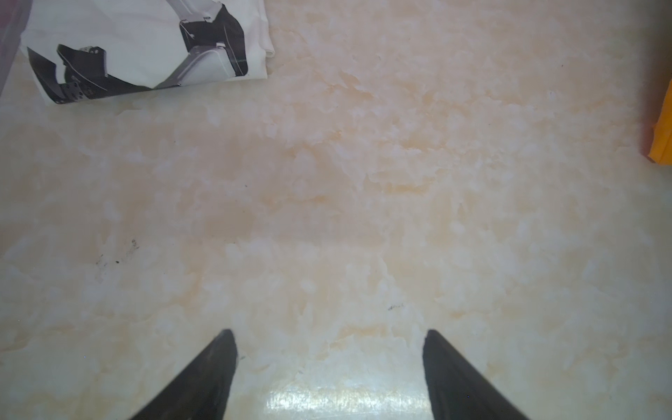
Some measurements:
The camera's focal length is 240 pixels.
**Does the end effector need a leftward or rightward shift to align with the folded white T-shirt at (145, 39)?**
left

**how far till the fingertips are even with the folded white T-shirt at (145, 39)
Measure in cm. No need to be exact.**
about 22 cm

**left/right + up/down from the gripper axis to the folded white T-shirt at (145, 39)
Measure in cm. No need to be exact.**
18 cm to the left, 12 cm up

